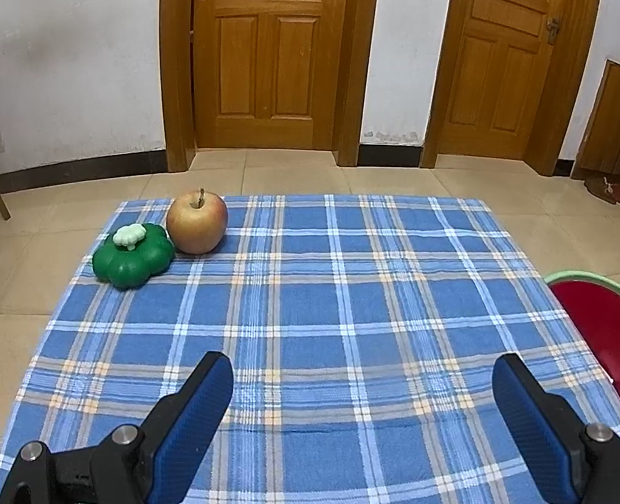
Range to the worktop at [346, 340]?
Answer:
31 centimeters.
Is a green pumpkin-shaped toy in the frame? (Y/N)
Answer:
Y.
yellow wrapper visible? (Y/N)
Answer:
N.
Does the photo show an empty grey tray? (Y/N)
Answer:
N.
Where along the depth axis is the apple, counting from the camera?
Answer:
38 centimeters.
